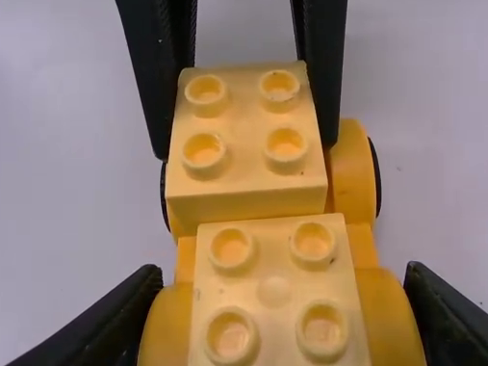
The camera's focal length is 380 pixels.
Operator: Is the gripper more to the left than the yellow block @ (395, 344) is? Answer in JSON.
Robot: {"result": true}
